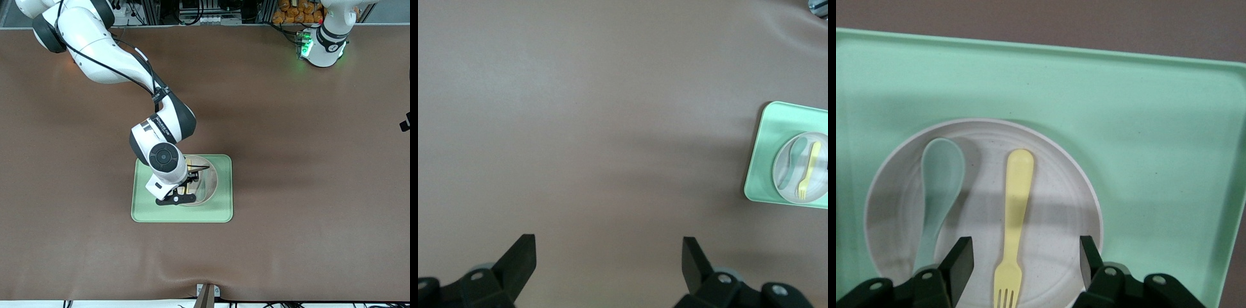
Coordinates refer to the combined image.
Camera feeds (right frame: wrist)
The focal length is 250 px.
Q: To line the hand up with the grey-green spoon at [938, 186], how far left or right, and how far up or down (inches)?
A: 3.0 left, 1.1 up
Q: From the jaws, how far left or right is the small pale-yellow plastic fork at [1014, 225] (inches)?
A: 0.5 left
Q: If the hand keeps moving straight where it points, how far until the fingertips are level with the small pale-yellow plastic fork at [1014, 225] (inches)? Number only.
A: 2.2
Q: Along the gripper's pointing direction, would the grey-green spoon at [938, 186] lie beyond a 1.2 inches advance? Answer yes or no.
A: yes
